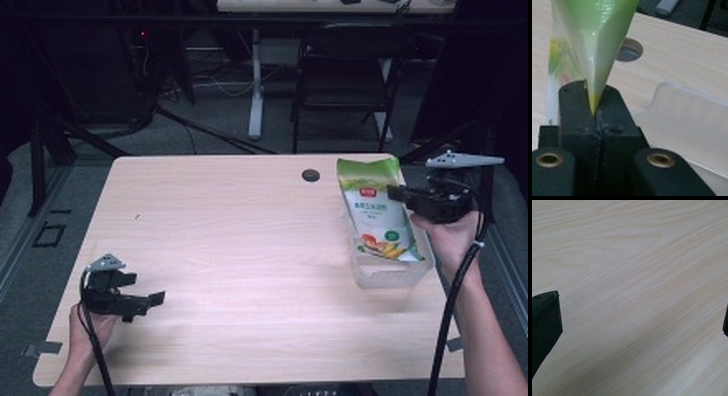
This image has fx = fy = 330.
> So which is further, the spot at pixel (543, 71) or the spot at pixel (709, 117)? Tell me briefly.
It's the spot at pixel (543, 71).
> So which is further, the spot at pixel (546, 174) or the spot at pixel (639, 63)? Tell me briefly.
It's the spot at pixel (639, 63).
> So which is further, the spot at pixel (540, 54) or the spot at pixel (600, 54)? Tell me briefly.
It's the spot at pixel (540, 54).
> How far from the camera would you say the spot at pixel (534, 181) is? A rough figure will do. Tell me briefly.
The camera is 6 centimetres from the spot at pixel (534, 181).
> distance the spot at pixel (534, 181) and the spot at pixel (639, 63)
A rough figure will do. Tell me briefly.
It's about 39 centimetres.
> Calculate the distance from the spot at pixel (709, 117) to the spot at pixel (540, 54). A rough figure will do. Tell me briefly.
I'd say 25 centimetres.
